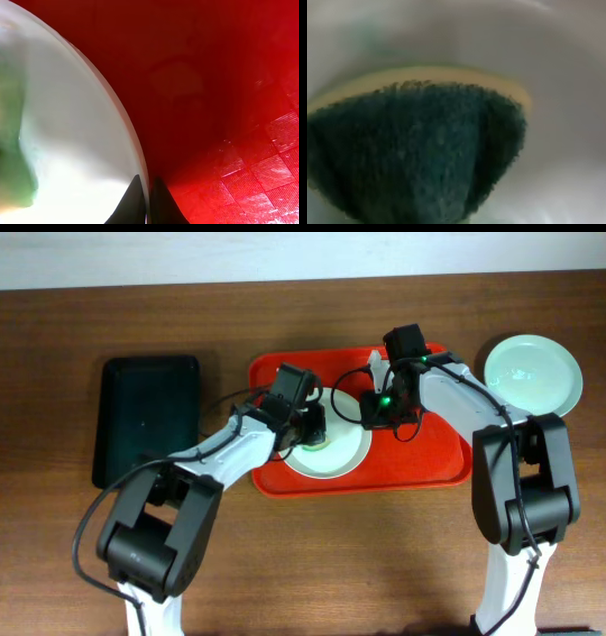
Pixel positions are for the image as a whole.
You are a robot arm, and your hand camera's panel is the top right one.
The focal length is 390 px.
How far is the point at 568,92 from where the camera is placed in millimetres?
119

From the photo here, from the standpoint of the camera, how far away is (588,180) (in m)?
0.127

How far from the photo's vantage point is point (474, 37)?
0.345 feet

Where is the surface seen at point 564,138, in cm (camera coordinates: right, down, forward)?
(3.3, 0.8, 12.2)

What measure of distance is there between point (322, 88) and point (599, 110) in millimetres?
83

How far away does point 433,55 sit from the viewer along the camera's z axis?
0.103 m

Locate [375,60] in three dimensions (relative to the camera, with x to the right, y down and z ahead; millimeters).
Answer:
(-21, -13, 98)

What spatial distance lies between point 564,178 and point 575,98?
2.5cm

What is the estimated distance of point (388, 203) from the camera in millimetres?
83

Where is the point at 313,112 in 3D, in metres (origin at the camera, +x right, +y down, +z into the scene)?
(-0.033, 0.000, 0.088)

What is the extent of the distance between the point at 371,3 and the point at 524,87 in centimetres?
4.9

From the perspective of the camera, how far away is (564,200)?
125 millimetres

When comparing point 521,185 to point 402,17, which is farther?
point 521,185

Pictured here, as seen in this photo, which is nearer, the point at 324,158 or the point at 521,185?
the point at 324,158

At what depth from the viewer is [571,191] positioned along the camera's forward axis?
125mm

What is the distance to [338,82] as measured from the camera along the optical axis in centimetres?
9.6

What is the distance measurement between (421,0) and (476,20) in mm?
16

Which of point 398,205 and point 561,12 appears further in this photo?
point 561,12

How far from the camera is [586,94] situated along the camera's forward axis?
0.121m

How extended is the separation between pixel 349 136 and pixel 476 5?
0.047 metres

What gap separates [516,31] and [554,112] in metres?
0.028
